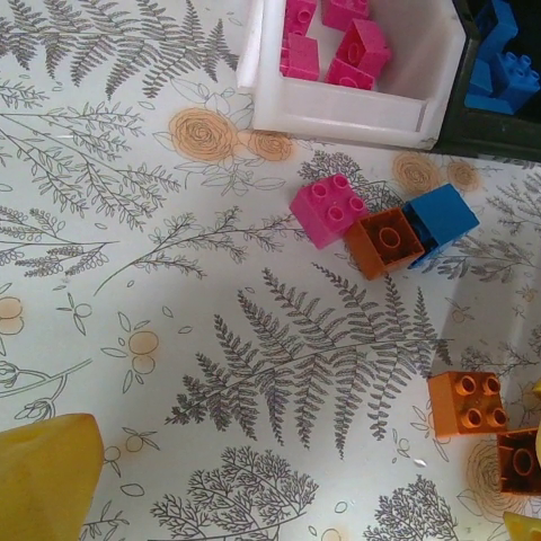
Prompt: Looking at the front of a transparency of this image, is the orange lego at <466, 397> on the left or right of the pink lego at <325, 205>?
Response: right

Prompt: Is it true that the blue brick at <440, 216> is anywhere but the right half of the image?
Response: no

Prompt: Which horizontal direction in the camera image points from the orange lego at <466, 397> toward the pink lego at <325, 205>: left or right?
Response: left

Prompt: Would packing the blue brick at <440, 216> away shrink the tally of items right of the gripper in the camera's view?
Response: yes

